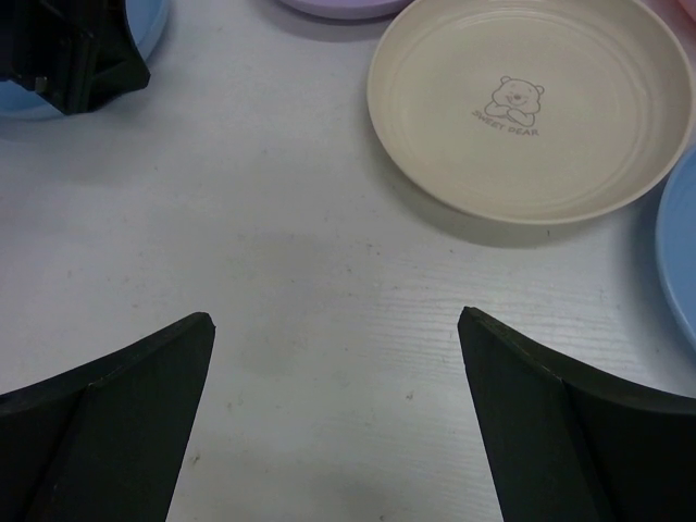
Q1. Would you say the cream plate at x=533, y=103 is left or right of the gripper? Reply in plain English.
A1. Easy: right.

Q2. Suppose you drive the end effector forward by 15cm. Would you still come up short of the cream plate at x=533, y=103? True or false?
A2. True

